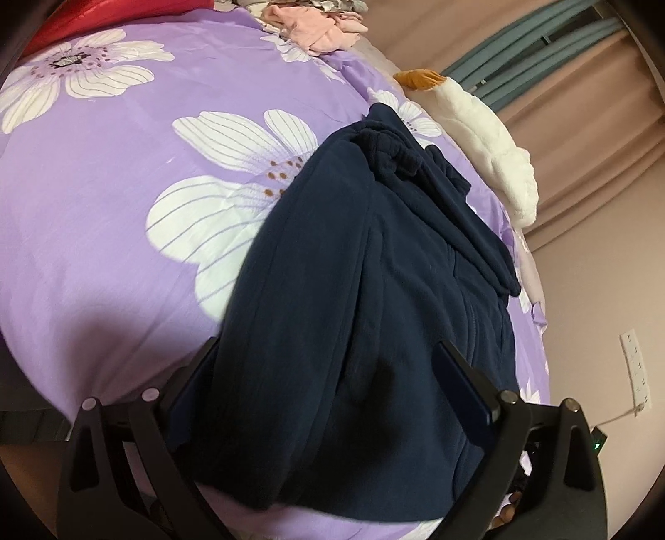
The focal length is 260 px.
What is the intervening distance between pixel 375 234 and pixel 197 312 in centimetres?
13.8

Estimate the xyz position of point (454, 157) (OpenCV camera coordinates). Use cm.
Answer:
(30.4, -28.7, 54.5)

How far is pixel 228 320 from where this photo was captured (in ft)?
0.328

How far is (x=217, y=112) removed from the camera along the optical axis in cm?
16.6

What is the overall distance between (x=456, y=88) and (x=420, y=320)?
69.9 cm

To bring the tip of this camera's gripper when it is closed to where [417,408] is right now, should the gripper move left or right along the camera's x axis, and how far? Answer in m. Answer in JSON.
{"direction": "right", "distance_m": 0.052}

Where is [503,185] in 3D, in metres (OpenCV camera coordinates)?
(0.479, -0.243, 0.573)

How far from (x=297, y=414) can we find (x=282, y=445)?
0.015m

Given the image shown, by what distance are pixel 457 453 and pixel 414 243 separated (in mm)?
186

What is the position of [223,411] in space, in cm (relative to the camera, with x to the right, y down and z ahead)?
(-4.2, 5.3, 8.1)

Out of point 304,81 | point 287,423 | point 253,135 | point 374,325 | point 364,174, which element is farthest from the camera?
point 304,81

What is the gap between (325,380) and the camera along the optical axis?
110 millimetres

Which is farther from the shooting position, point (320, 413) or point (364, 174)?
point (364, 174)

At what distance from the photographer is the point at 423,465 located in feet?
0.382

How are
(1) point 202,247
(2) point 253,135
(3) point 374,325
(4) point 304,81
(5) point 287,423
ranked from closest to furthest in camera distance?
(5) point 287,423
(1) point 202,247
(3) point 374,325
(2) point 253,135
(4) point 304,81

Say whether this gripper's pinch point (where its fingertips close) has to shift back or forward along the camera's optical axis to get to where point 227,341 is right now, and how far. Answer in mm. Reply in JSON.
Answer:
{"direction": "back", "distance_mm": 36}

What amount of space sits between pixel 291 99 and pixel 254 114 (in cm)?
9.1

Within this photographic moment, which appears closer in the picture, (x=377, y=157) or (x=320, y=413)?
(x=320, y=413)

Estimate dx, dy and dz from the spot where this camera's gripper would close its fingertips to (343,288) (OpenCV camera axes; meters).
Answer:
(0.006, -0.026, 0.012)

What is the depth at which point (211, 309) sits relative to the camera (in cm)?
10.4

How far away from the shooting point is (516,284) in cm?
38.3

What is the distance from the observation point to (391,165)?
264 millimetres

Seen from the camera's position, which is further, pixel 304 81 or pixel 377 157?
pixel 304 81

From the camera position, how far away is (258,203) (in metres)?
0.149

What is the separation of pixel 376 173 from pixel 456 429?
25.1 cm

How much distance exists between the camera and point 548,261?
1.188 meters

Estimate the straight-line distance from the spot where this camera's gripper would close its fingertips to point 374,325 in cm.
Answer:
2.8
